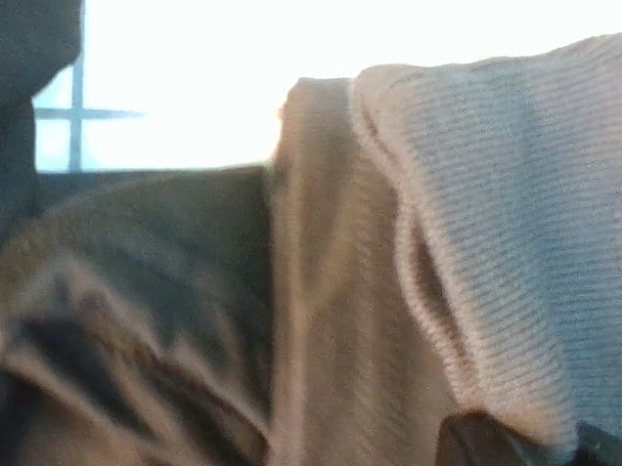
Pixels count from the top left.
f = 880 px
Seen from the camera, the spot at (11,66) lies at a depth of 15.8 cm.
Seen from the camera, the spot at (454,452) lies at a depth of 11.4 cm.
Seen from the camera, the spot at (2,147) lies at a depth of 16.3 cm.
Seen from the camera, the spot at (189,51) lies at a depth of 16.3 cm.
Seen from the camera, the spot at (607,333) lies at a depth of 12.7 cm.
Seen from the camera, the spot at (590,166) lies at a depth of 13.0 cm.
